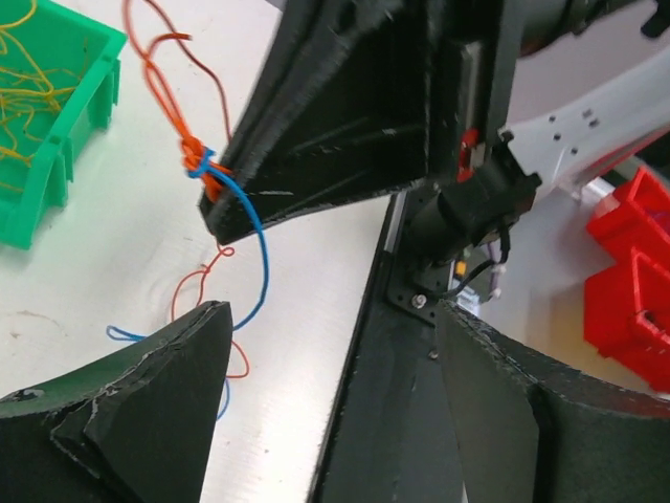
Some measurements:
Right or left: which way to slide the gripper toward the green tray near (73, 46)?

Left

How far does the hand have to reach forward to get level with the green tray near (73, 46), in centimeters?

~27.2 centimeters

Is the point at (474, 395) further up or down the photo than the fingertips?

Down

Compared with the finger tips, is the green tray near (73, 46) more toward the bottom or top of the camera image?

Top

